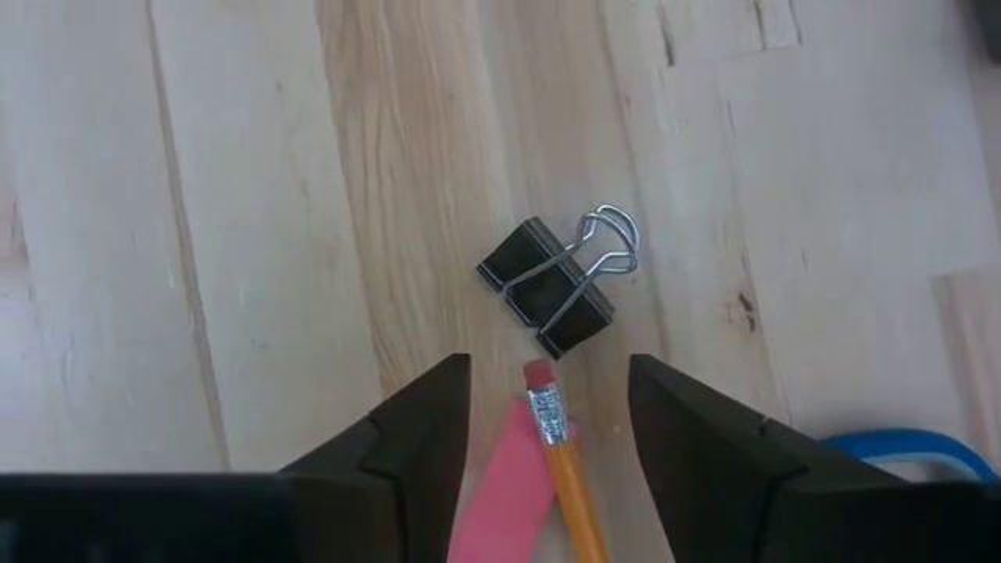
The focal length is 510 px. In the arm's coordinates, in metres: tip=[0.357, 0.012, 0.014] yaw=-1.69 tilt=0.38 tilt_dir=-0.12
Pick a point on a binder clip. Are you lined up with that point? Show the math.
Binder clip: at (529, 271)
Going straight down, the gripper lands at: (542, 356)
Offset right in the picture ≈ -0.005 m
Offset up in the picture ≈ 0.022 m
Picture right, in the arm's axes = (cos(yaw), sin(yaw)) = (cos(-1.69), sin(-1.69)) = (-0.119, -0.993)
Picture up, in the arm's axes = (-sin(yaw), cos(yaw)) = (0.993, -0.119)
Move = offset right * picture right + offset up * picture up = -0.005 * (-0.119, -0.993) + 0.022 * (0.993, -0.119) = (0.022, 0.002) m
Goal = tip + move = (0.357, 0.012) + (0.022, 0.002) = (0.379, 0.014) m
Distance to move = sqrt(0.022^2 + 0.002^2) = 0.022 m
Lined up (within 0.02 m)? 0.022 >= 0.02, so no
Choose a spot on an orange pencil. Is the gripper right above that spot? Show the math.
Orange pencil: at (540, 382)
Going straight down, the gripper lands at: (542, 356)
Offset right in the picture ≈ -0.001 m
Offset up in the picture ≈ -0.006 m
Picture right, in the arm's axes = (cos(yaw), sin(yaw)) = (cos(-1.69), sin(-1.69)) = (-0.119, -0.993)
Picture up, in the arm's axes = (-sin(yaw), cos(yaw)) = (0.993, -0.119)
Move = offset right * picture right + offset up * picture up = -0.001 * (-0.119, -0.993) + (-0.006) * (0.993, -0.119) = (-0.006, 0.002) m
Goal = tip + move = (0.357, 0.012) + (-0.006, 0.002) = (0.351, 0.014) m
Distance to move = sqrt((-0.006)^2 + 0.002^2) = 0.006 m
Lined up (within 0.02 m)? 0.006 < 0.02, so yes
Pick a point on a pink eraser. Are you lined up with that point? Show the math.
Pink eraser: at (498, 526)
Going straight down, the gripper lands at: (542, 356)
Offset right in the picture ≈ -0.012 m
Offset up in the picture ≈ -0.044 m
Picture right, in the arm's axes = (cos(yaw), sin(yaw)) = (cos(-1.69), sin(-1.69)) = (-0.119, -0.993)
Picture up, in the arm's axes = (-sin(yaw), cos(yaw)) = (0.993, -0.119)
Move = offset right * picture right + offset up * picture up = -0.012 * (-0.119, -0.993) + (-0.044) * (0.993, -0.119) = (-0.042, 0.017) m
Goal = tip + move = (0.357, 0.012) + (-0.042, 0.017) = (0.315, 0.029) m
Distance to move = sqrt((-0.042)^2 + 0.017^2) = 0.045 m
Lined up (within 0.02 m)? 0.045 >= 0.02, so no
